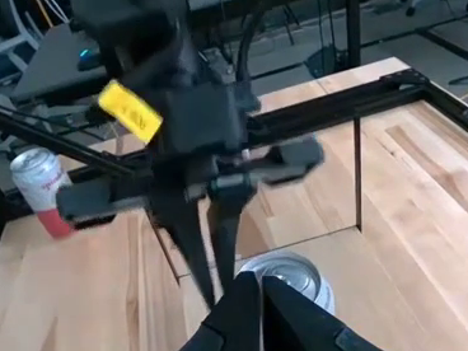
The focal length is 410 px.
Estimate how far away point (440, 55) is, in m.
2.640
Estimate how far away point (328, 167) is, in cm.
60.3
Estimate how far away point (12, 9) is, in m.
2.504
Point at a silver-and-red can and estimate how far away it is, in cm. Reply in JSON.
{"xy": [38, 173], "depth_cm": 54.7}
